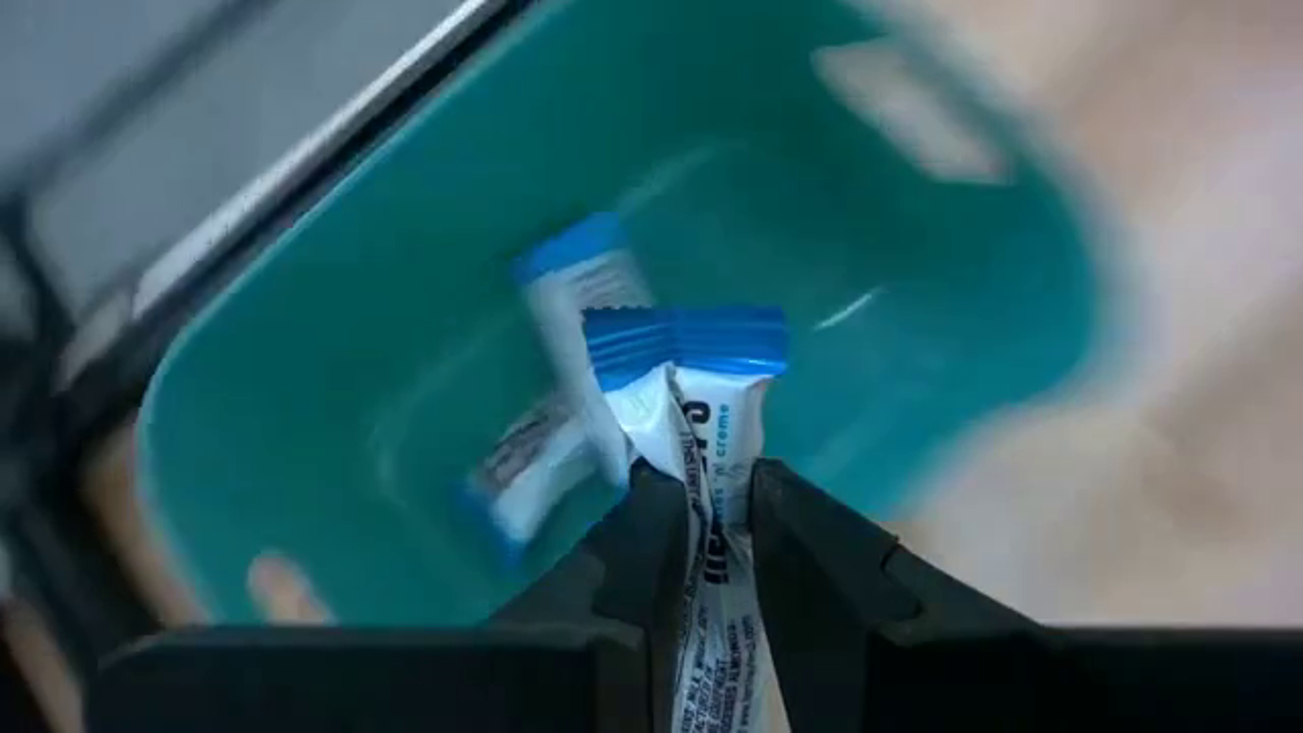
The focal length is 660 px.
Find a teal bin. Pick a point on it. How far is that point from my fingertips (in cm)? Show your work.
Where the fingertips would meet: pixel (718, 488), depth ≈ 11.0 cm
Teal bin: pixel (825, 190), depth ≈ 21.1 cm
Forward = object depth - fingertip depth = 21.1 - 11.0 = 10.1 cm
Right of the fingertips ≈ 4.4 cm
Down from the fingertips ≈ -7.7 cm
Straight-line distance = √(forward² + right² + down²) = √(10.1² + 4.4² + (-7.7)²) = 13.4 cm
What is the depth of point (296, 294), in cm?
17.1
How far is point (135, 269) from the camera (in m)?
0.256
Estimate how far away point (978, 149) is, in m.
0.151
